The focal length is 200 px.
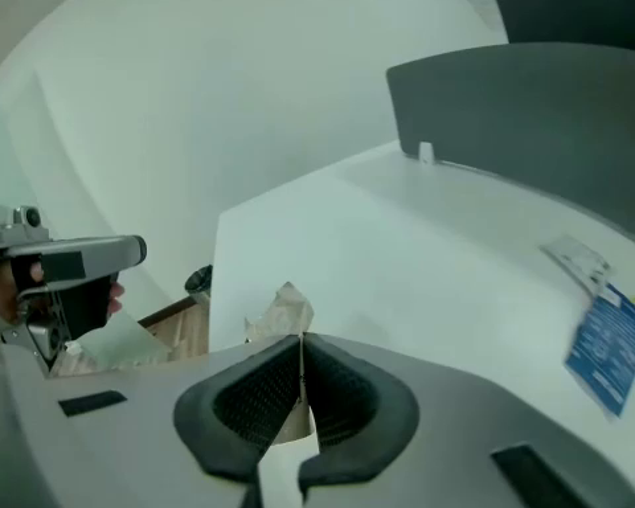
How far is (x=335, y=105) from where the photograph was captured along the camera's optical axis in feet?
3.77

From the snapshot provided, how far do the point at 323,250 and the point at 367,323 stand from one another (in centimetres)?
14.5

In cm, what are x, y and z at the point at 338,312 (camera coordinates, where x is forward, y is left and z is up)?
(22.8, -2.4, -6.8)

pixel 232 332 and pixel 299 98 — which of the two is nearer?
pixel 232 332

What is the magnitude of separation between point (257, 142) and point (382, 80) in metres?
1.08

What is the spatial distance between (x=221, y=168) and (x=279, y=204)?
0.85 meters

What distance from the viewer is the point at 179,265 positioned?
1277 mm

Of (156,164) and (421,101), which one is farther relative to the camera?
(156,164)

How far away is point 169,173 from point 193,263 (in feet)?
2.15

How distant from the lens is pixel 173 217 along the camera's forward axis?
112.1cm

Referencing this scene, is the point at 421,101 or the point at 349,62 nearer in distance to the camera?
the point at 421,101

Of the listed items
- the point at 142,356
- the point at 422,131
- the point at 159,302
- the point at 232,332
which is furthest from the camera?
the point at 159,302

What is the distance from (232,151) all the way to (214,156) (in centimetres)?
11.3

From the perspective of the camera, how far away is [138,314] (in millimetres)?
1305

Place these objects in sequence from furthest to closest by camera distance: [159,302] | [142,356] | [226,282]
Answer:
[159,302] → [142,356] → [226,282]

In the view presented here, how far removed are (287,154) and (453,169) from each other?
106.5 cm

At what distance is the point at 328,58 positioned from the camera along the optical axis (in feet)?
3.20

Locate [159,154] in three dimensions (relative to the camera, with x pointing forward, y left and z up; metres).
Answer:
(0.911, 0.956, 0.591)

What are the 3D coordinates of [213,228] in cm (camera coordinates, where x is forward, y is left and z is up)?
(125.8, 71.2, 17.0)

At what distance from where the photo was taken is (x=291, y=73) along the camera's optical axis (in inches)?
37.71

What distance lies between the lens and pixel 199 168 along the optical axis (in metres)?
1.05

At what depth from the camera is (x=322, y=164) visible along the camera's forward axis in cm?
131.9

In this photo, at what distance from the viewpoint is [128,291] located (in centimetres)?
120.1
